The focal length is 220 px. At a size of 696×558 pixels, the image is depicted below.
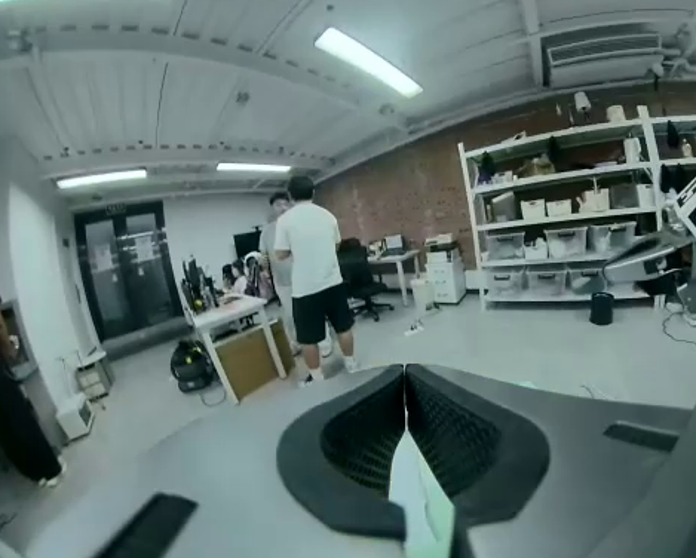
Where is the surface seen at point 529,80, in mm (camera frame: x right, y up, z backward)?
(2187, 2565, -1620)

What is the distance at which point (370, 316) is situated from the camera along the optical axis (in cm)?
316.1

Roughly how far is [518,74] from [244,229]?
18.731ft

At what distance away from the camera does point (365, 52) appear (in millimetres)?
1215

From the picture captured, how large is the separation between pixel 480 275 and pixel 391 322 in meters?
1.256

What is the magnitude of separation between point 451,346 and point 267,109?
134.74 inches

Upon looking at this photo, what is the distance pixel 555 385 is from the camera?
3.346ft

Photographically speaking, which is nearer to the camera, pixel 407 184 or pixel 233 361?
pixel 233 361

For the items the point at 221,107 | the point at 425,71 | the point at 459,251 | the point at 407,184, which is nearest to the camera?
the point at 425,71

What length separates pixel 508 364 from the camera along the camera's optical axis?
4.631ft

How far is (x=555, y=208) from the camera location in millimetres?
1556

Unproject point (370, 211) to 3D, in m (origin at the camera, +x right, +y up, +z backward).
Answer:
(0.395, 1.272, -4.086)

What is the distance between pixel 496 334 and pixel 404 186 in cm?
270.9

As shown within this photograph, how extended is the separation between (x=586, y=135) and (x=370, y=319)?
3.427 metres

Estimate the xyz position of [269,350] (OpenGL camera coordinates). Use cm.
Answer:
(-74.0, -66.7, -207.5)

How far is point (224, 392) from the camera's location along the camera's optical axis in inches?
77.47

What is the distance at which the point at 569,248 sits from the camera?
4.982 feet

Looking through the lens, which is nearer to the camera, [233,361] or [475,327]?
[233,361]

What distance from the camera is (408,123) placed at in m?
2.992

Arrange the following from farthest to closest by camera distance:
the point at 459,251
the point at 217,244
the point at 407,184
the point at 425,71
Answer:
the point at 217,244 > the point at 407,184 > the point at 459,251 > the point at 425,71

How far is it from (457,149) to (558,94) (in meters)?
1.585

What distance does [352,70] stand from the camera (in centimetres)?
182.2
